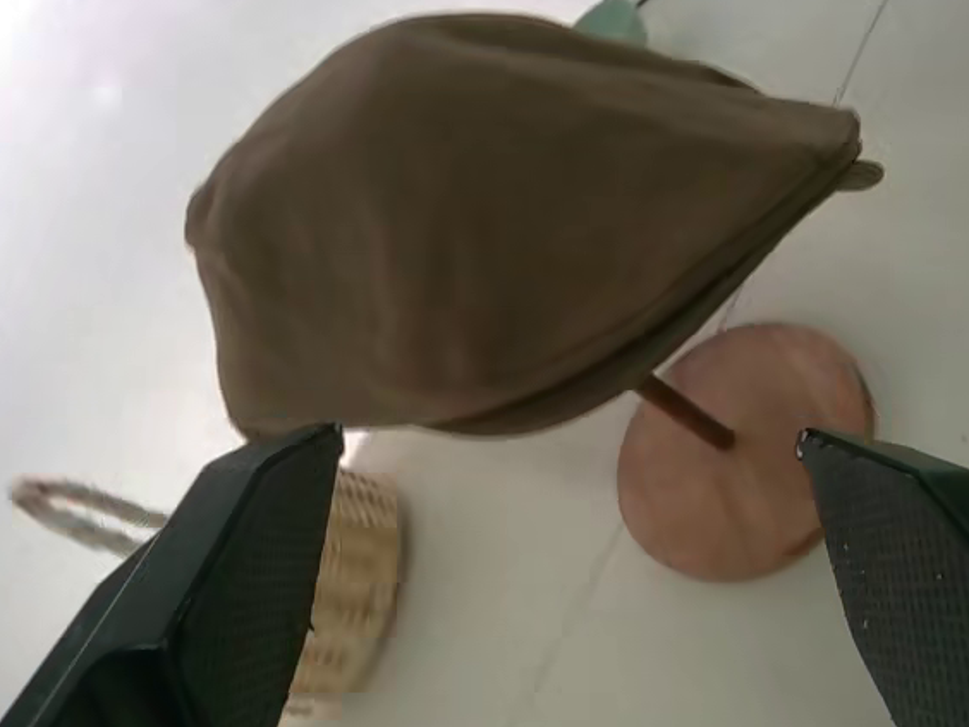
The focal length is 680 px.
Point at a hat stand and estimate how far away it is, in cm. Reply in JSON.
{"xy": [715, 494], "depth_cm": 33.6}
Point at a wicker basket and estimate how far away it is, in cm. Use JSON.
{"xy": [359, 566], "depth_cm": 50.9}
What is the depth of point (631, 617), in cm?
34.8
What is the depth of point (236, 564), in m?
0.067
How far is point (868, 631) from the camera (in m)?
0.086
